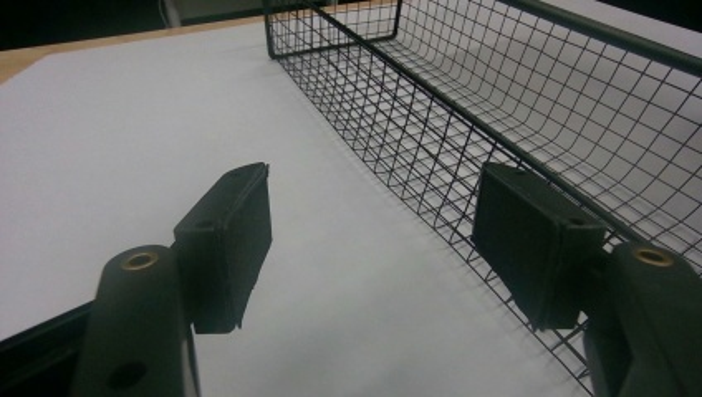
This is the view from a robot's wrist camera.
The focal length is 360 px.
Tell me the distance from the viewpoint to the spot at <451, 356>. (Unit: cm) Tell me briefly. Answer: About 15.4 centimeters.
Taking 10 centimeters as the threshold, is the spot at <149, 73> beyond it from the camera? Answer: yes
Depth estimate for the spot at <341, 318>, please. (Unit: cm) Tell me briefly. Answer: Roughly 16.3 centimeters from the viewpoint.
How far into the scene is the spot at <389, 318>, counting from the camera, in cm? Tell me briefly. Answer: Estimated at 16.4 centimeters.
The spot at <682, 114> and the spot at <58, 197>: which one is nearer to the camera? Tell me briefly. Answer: It looks like the spot at <58, 197> is nearer.
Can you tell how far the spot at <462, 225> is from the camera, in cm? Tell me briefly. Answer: Its depth is about 20.9 centimeters.
